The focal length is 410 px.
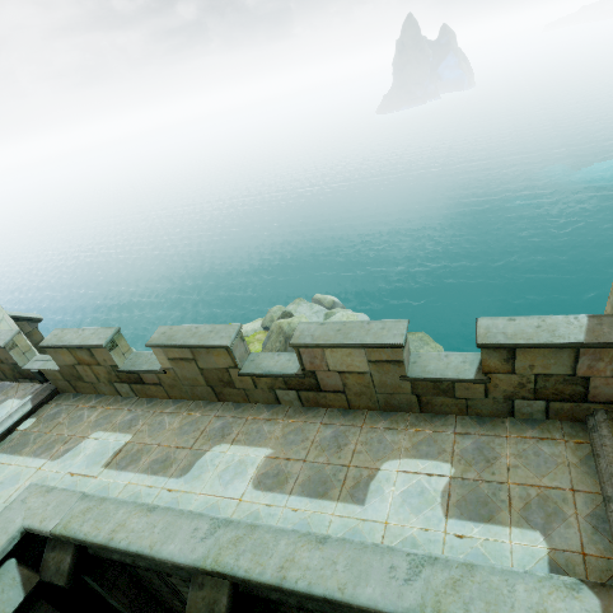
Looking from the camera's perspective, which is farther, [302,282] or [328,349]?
[302,282]

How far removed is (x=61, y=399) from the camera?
12340mm

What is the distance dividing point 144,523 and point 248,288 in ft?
232

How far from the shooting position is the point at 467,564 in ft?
15.9

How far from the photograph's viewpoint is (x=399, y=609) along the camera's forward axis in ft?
15.2

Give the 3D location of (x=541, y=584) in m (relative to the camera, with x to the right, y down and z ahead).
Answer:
(2.78, 3.29, 4.40)

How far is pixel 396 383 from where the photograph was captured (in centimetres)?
781

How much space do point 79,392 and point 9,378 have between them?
8.95ft

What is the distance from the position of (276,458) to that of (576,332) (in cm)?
590

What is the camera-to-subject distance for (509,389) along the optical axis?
692 cm

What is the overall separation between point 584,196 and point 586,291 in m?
24.2

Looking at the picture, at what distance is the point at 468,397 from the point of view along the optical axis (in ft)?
24.1

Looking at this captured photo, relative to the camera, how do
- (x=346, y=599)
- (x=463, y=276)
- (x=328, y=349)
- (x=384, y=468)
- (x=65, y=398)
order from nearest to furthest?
(x=346, y=599)
(x=384, y=468)
(x=328, y=349)
(x=65, y=398)
(x=463, y=276)

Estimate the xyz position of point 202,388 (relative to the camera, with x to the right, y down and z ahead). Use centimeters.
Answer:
(-248, 203, 1015)

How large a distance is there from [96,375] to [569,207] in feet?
243

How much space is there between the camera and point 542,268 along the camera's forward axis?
59.1 meters

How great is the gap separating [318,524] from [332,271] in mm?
74409

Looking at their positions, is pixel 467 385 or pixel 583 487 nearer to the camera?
pixel 583 487

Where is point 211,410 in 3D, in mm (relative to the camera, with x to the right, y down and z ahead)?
(-2245, 2537, 10010)

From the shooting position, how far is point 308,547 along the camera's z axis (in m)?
5.68

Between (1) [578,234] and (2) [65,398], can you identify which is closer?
(2) [65,398]

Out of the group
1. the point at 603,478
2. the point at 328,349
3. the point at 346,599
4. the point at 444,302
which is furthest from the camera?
the point at 444,302

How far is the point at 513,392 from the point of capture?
272 inches
